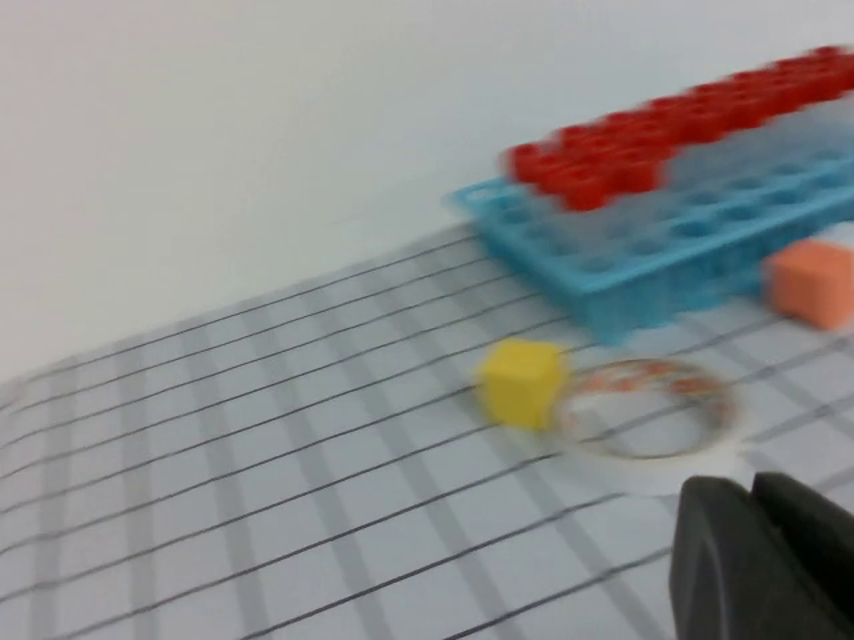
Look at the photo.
How wide is the yellow cube @ (523, 374) from the gripper's point of view? Use a full sentence. The width across the yellow cube @ (523, 374) works out to 0.042 m.
Work out how far the blue rack @ (722, 230) is from the camera's viewpoint. Use a full sentence. The camera is separated from the blue rack @ (722, 230) by 0.480 m.
check: width of the red cap @ (585, 190) < 0.01 m? (Y/N) N
